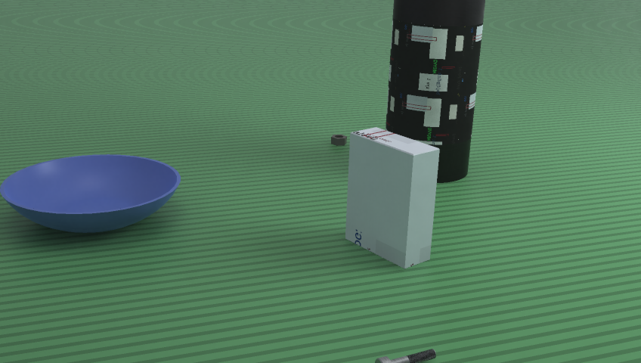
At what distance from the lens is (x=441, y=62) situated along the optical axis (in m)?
0.73

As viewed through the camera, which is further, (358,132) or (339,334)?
(358,132)

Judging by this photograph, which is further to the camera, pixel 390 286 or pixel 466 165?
pixel 466 165

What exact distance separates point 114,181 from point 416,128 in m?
0.29

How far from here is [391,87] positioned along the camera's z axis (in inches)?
30.20

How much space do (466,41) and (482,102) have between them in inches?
14.93

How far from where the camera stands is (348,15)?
189.8cm

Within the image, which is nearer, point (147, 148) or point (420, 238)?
point (420, 238)

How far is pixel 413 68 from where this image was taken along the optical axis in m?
0.74

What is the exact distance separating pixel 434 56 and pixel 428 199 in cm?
19.9

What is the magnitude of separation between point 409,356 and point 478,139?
50.5cm

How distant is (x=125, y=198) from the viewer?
0.69 m

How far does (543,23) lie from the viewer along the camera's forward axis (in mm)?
1872

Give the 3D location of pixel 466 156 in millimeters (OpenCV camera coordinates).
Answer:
(148, -25, 780)

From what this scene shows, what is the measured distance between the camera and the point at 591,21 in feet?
6.36

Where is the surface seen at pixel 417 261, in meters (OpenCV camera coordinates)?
(0.074, 0.061, 0.590)

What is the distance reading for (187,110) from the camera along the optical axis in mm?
998
